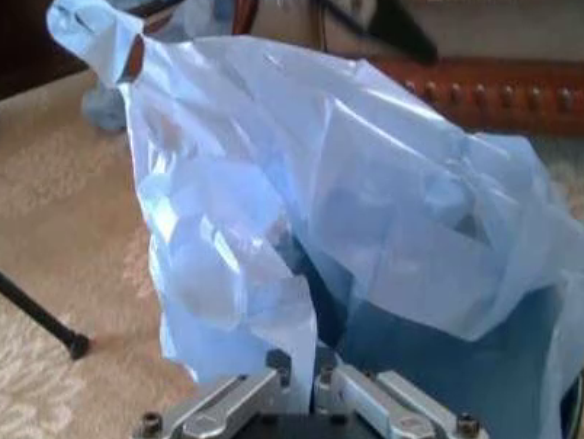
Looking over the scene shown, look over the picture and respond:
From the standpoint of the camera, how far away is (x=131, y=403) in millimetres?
637

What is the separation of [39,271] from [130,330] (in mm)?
304

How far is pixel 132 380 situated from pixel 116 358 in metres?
0.052

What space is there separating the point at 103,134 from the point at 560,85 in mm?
1153

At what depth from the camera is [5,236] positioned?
1054mm

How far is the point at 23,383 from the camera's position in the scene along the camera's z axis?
70.1 cm

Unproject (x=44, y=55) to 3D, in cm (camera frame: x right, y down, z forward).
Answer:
(-109.6, -54.2, 201.4)

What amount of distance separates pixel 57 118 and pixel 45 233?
649mm

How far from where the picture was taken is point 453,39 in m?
0.754

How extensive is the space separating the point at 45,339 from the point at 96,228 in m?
0.260

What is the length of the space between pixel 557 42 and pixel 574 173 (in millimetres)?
181

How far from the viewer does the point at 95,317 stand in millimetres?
782

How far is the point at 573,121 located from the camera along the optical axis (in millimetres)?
693

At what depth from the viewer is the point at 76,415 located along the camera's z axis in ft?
2.096

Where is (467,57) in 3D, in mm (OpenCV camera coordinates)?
(277, -193, 759)

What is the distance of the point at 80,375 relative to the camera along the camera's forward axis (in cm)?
69.1

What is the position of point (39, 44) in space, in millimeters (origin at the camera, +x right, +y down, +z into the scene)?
(-1109, -577, 2000)

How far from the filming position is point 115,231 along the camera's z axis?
96.3 centimetres
